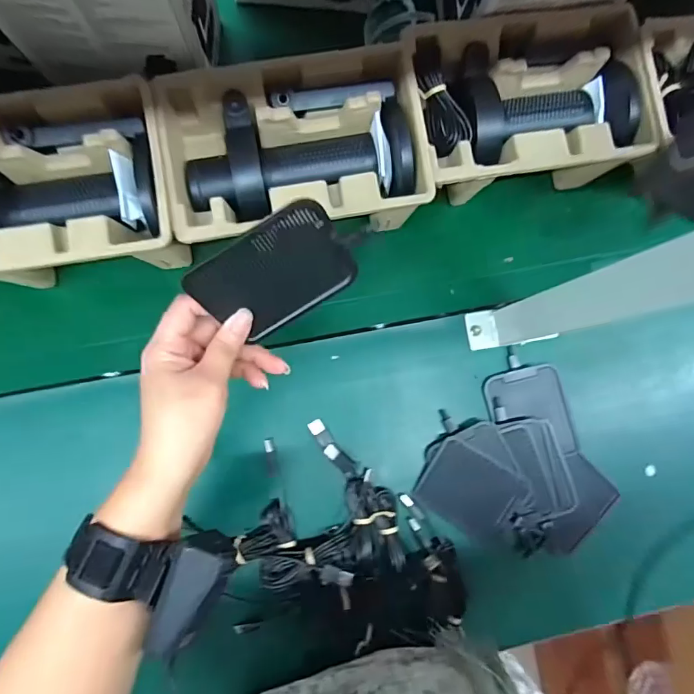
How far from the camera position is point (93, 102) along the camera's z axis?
37.7 centimetres

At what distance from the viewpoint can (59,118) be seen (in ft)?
1.256

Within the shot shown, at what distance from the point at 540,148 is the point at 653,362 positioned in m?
0.265

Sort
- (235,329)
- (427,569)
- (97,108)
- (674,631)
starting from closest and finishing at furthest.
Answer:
(235,329)
(97,108)
(427,569)
(674,631)

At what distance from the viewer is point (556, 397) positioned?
18.99 inches

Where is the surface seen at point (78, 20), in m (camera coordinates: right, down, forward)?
(-0.214, -0.259, 0.364)

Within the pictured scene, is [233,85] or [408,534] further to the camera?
[408,534]

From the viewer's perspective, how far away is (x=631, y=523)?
0.495 meters

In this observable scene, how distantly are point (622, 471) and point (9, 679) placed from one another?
55.3 centimetres

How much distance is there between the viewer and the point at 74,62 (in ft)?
1.322

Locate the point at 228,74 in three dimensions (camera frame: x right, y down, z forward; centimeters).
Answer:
(-10.1, -23.3, 39.1)

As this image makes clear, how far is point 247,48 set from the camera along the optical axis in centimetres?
54.3

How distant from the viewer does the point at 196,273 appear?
11.30 inches

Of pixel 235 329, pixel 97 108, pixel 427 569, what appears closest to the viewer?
pixel 235 329

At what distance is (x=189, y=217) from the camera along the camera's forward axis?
395mm

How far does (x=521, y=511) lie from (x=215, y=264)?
1.239ft

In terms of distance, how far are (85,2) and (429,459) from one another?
1.613 feet

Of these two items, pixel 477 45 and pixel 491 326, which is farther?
pixel 491 326

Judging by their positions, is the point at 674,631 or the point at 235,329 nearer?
the point at 235,329

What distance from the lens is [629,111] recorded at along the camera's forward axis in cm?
43.1

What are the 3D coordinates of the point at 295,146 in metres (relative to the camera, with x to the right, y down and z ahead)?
(-0.047, -0.184, 0.418)

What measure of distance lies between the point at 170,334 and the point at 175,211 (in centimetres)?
14.4

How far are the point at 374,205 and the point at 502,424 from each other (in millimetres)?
252
